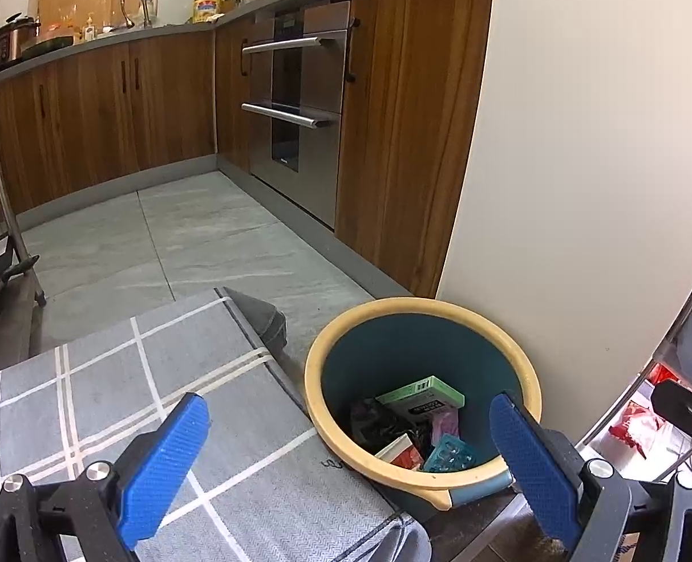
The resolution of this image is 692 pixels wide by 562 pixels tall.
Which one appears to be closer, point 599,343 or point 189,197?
point 599,343

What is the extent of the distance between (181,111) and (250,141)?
0.528 m

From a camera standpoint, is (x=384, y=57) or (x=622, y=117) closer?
(x=622, y=117)

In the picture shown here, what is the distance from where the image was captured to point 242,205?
4.316ft

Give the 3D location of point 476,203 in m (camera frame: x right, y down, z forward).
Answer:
(0.166, -0.101, 0.420)

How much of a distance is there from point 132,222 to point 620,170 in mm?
1450

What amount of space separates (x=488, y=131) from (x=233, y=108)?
1238 mm

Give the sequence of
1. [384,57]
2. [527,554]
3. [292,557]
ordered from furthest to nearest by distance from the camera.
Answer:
[384,57], [527,554], [292,557]

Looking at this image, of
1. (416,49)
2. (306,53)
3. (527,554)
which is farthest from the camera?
(306,53)

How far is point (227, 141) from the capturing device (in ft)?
4.730

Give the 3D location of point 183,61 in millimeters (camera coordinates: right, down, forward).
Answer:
(-742, -1018, 1258)

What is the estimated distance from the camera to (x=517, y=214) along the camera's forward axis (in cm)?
37.4

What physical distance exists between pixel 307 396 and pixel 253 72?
45.71 inches

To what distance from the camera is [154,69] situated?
1197 mm

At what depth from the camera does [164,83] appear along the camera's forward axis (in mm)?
1262

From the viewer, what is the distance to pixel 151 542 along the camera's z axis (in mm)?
202

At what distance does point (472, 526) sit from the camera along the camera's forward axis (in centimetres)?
41.8

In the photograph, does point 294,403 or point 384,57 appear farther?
point 384,57

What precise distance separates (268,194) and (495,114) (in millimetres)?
989

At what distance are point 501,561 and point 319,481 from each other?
1.192 feet

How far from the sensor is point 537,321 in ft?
1.270

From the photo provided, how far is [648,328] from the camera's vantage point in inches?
10.37

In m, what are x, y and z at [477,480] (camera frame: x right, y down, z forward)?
(0.111, 0.166, 0.246)
